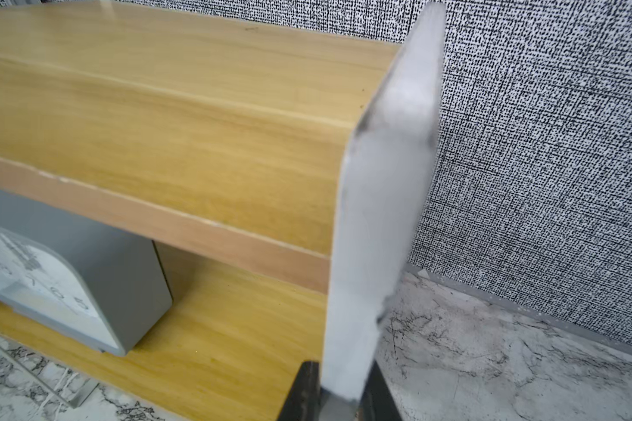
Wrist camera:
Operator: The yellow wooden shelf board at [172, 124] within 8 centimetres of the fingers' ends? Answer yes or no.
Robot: no
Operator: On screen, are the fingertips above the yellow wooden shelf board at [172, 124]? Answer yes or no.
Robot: no
